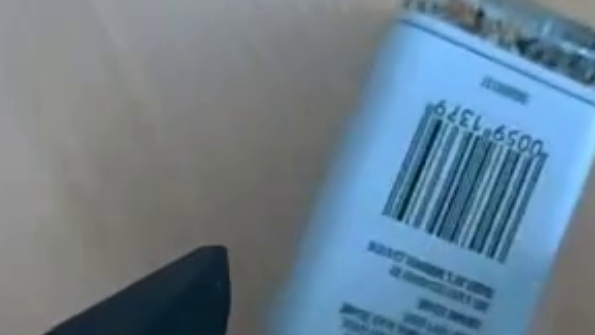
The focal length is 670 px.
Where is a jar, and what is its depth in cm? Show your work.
Position in the image: (426, 234)
Opposite edges: (306, 230), (527, 321)
Size in pixels = √((527 − 306)² + (321 − 230)²) = 239 px
Actual size ≈ 4.1 cm
Distance = focal length × actual size / size in pixels = 670 × 4.1 / 239 = 11.5 cm
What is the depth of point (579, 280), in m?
0.161
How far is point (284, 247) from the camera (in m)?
0.154
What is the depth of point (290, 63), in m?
0.153
